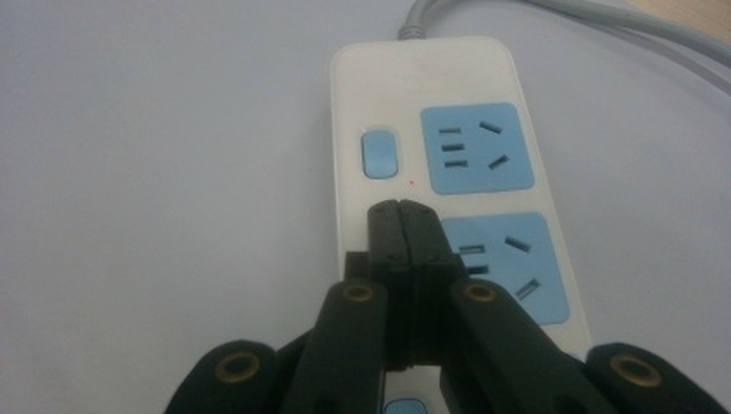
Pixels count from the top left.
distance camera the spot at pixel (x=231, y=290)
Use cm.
14.0
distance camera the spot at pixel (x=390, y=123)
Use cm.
13.3
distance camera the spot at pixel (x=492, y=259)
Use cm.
11.4
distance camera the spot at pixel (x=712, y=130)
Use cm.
16.7
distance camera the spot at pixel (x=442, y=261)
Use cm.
7.6
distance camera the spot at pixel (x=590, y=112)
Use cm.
17.0
